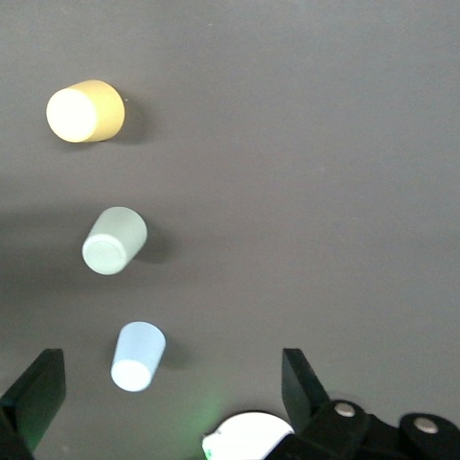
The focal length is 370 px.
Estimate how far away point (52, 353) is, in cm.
14.7
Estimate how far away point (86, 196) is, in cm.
52.5
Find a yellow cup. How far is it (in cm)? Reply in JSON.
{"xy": [84, 110], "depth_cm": 39.8}
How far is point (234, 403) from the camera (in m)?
0.648
